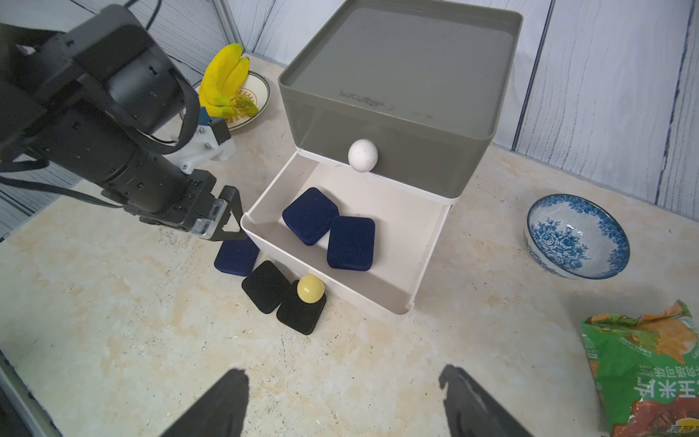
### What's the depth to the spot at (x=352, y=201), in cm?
Somewhere near 32 cm.

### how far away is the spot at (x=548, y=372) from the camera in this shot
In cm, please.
It's 30 cm away.

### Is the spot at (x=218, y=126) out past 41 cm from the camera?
No

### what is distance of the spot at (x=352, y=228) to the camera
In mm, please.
Roughly 285 mm from the viewpoint.

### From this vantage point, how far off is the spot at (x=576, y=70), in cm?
The depth is 36 cm.

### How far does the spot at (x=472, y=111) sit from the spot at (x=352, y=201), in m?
It comes to 0.17 m.

